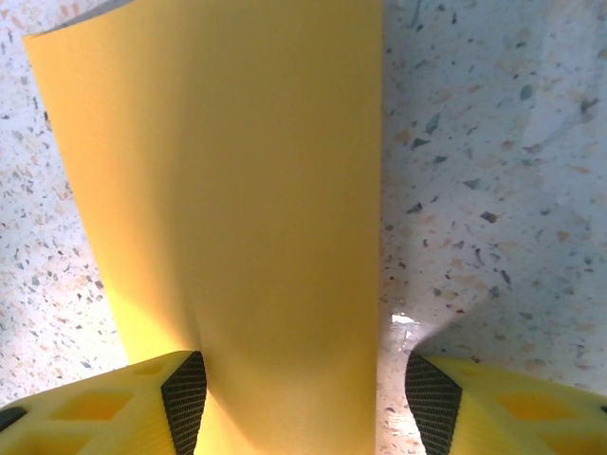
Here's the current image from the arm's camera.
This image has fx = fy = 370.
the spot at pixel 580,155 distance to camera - 2.5 inches
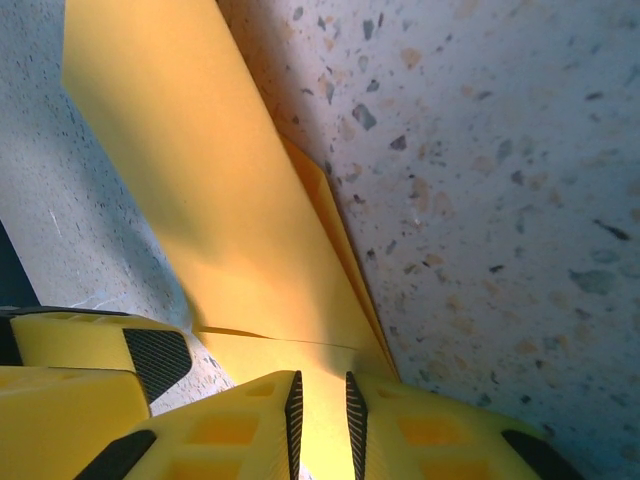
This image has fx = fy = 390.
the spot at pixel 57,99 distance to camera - 6.7 inches
